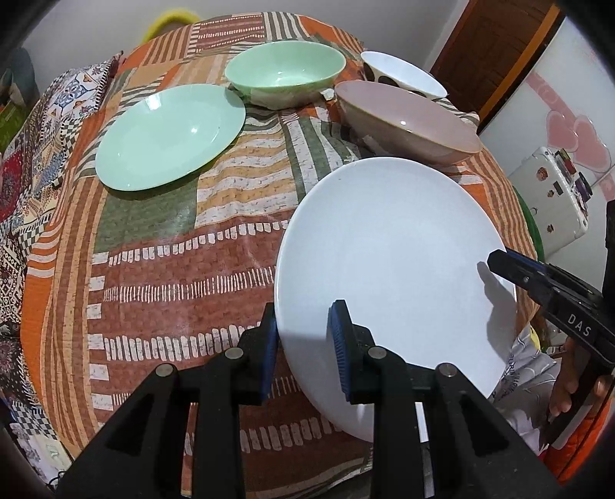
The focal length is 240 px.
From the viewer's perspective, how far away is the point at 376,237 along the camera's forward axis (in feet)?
0.489

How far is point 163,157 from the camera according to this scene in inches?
7.71

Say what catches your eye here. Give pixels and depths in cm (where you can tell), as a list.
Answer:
- green bowl [285,73]: 26.1 cm
- green plate [169,138]: 20.8 cm
- large white plate [392,269]: 14.7 cm
- white cabinet [554,192]
- striped tablecloth [173,269]: 15.2 cm
- white spotted bowl [404,77]: 30.1 cm

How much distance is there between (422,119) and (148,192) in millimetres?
302

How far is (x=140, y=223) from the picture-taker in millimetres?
162

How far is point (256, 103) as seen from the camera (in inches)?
8.81

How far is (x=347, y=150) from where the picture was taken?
0.636 feet

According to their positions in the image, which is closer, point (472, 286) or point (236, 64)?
point (472, 286)

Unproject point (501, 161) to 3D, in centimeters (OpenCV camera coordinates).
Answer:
(108.9, -49.3, 93.1)

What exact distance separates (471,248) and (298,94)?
0.220 metres

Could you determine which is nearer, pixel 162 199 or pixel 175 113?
pixel 162 199

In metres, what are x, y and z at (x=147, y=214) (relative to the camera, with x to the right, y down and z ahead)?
(-0.137, -0.029, 0.167)

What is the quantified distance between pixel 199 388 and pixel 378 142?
0.200 m

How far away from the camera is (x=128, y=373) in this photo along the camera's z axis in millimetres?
114

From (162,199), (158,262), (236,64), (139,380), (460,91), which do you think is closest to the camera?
(139,380)

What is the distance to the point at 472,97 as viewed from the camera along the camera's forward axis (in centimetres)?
128.6

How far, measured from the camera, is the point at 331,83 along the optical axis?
20.5cm

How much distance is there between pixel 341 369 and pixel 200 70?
1.467ft
